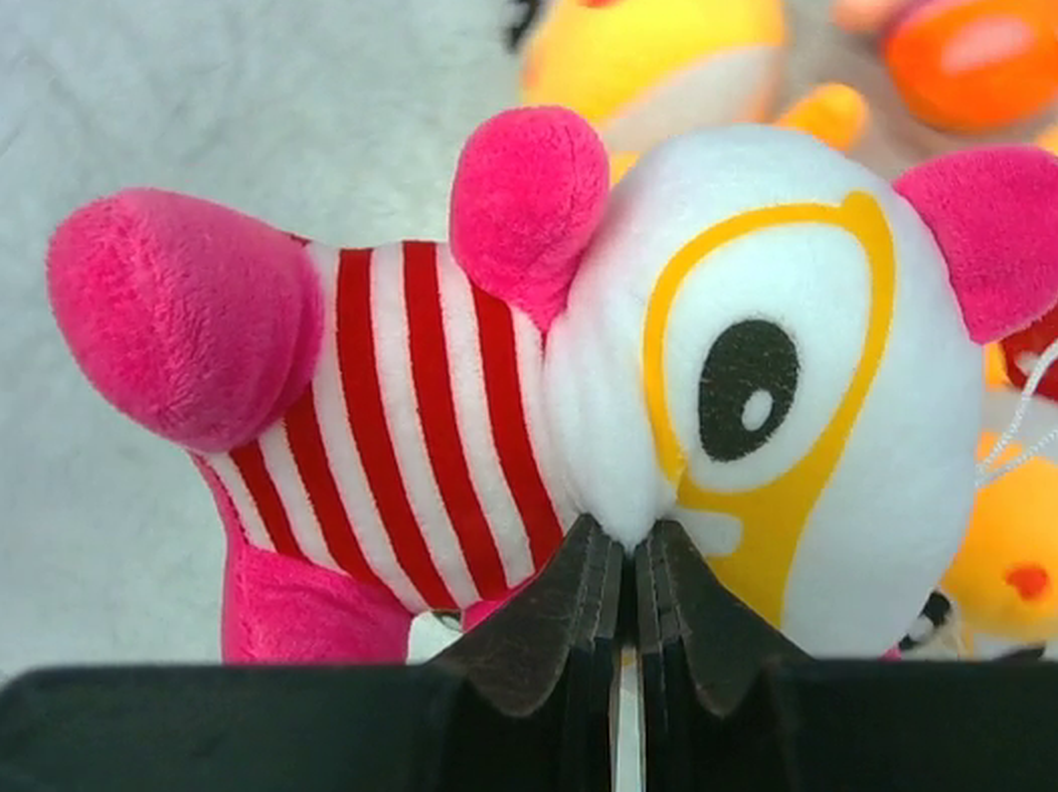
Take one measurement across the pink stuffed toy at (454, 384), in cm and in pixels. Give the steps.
Real span ≈ 14.5 cm
Edge pixels: (96, 389), (979, 378)
Span in the image = √((979 − 96)² + (389 − 378)²) = 883 px
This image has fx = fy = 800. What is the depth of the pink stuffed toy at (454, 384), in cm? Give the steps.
Distance from the camera = focal length × real span / span in the image = 800 × 14.5 / 883 = 13.1 cm
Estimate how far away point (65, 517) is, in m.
0.359
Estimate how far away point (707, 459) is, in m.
0.134
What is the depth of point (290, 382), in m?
0.129
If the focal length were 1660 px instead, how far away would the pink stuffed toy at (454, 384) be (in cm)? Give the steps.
Distance from the camera = focal length × real span / span in the image = 1660 × 14.5 / 883 = 27.3 cm
